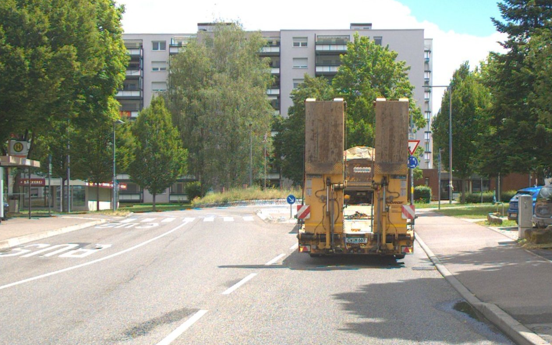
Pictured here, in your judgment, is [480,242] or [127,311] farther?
[480,242]

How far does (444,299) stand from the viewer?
10844 millimetres

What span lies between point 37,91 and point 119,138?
678 inches

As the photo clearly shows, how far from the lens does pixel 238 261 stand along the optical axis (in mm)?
16108

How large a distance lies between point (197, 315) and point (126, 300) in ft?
5.64

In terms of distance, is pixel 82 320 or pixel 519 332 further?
pixel 82 320

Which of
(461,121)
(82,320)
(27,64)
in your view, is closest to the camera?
(82,320)

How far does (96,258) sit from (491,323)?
9.95 meters

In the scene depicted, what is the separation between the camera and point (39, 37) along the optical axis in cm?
2912

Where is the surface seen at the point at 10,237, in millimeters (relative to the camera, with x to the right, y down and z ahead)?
(-7405, 1737, 20672)

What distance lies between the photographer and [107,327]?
829cm

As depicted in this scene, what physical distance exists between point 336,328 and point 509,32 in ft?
111

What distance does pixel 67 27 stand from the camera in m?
29.7

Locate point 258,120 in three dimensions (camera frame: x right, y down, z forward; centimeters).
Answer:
(-182, -531, 7801)

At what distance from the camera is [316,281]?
503 inches

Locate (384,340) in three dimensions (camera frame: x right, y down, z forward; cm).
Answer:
(116, 172, 756)

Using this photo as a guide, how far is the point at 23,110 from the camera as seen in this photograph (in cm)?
3134

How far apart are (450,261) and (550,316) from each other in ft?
25.0

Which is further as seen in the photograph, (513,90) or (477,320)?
(513,90)

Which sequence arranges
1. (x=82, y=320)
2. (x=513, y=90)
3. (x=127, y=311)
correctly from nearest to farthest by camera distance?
1. (x=82, y=320)
2. (x=127, y=311)
3. (x=513, y=90)

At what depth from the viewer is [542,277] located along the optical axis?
481 inches

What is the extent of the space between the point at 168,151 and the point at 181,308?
60584mm

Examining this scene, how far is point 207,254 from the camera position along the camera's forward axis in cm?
1766
